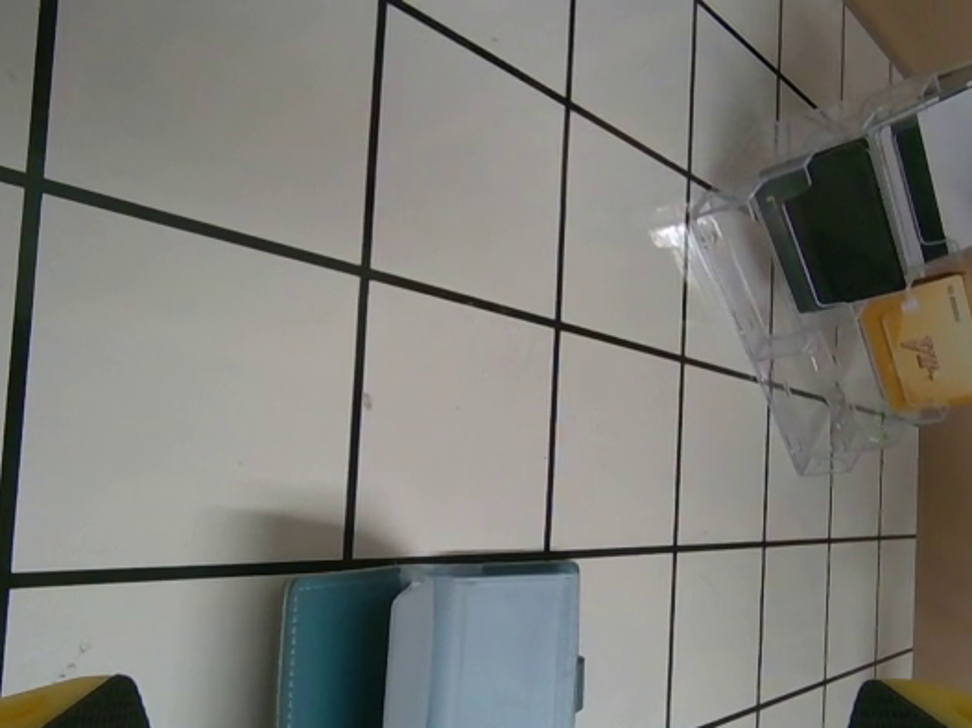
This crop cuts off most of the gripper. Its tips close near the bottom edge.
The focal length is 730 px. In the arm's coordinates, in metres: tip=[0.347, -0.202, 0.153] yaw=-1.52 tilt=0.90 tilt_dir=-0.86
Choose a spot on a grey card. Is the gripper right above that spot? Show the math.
Grey card: pixel (956, 163)
Spot straight below the gripper: (118, 585)
Error right in the image ≈ 0.374 m
Error up in the image ≈ 0.196 m
Image right, in the arm's axes = (cos(yaw), sin(yaw)) = (cos(-1.52), sin(-1.52)) = (0.051, -0.999)
Image up, in the arm's axes = (-sin(yaw), cos(yaw)) = (0.999, 0.051)
Move = error right × image right + error up × image up = 0.374 × (0.051, -0.999) + 0.196 × (0.999, 0.051) = (0.215, -0.364) m
New position = tip + move = (0.347, -0.202) + (0.215, -0.364) = (0.562, -0.566) m
Distance to move = √(0.215² + (-0.364)²) = 0.423 m
Lined up (within 0.02 m)? 0.423 ≥ 0.02, so no
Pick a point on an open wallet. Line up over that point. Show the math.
Open wallet: pixel (426, 719)
Spot straight below the gripper: (118, 585)
Error right in the image ≈ 0.098 m
Error up in the image ≈ -0.055 m
Image right, in the arm's axes = (cos(yaw), sin(yaw)) = (cos(-1.52), sin(-1.52)) = (0.051, -0.999)
Image up, in the arm's axes = (-sin(yaw), cos(yaw)) = (0.999, 0.051)
Move = error right × image right + error up × image up = 0.098 × (0.051, -0.999) + (-0.055) × (0.999, 0.051) = (-0.050, -0.101) m
New position = tip + move = (0.347, -0.202) + (-0.050, -0.101) = (0.297, -0.303) m
Distance to move = √((-0.050)² + (-0.101)²) = 0.113 m
Lined up already (within 0.02 m)? 0.113 ≥ 0.02, so no
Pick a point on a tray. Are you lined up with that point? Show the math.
Tray: pixel (786, 397)
Spot straight below the gripper: (118, 585)
Error right in the image ≈ 0.398 m
Error up in the image ≈ 0.080 m
Image right, in the arm's axes = (cos(yaw), sin(yaw)) = (cos(-1.52), sin(-1.52)) = (0.051, -0.999)
Image up, in the arm's axes = (-sin(yaw), cos(yaw)) = (0.999, 0.051)
Move = error right × image right + error up × image up = 0.398 × (0.051, -0.999) + 0.080 × (0.999, 0.051) = (0.100, -0.394) m
New position = tip + move = (0.347, -0.202) + (0.100, -0.394) = (0.447, -0.596) m
Distance to move = √(0.100² + (-0.394)²) = 0.406 m
Lined up (within 0.02 m)? 0.406 ≥ 0.02, so no
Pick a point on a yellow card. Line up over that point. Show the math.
Yellow card: pixel (934, 341)
Spot straight below the gripper: (118, 585)
Error right in the image ≈ 0.423 m
Error up in the image ≈ 0.110 m
Image right, in the arm's axes = (cos(yaw), sin(yaw)) = (cos(-1.52), sin(-1.52)) = (0.051, -0.999)
Image up, in the arm's axes = (-sin(yaw), cos(yaw)) = (0.999, 0.051)
Move = error right × image right + error up × image up = 0.423 × (0.051, -0.999) + 0.110 × (0.999, 0.051) = (0.131, -0.417) m
New position = tip + move = (0.347, -0.202) + (0.131, -0.417) = (0.478, -0.619) m
Distance to move = √(0.131² + (-0.417)²) = 0.437 m
Lined up already (within 0.02 m)? 0.437 ≥ 0.02, so no
